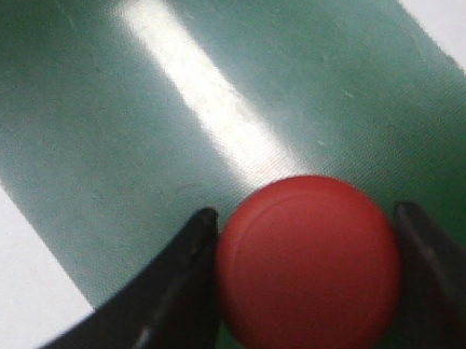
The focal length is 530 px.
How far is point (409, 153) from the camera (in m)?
0.18
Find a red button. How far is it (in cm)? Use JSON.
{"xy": [307, 261], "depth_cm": 10.0}
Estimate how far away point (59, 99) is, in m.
0.19
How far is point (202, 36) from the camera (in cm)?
19.3
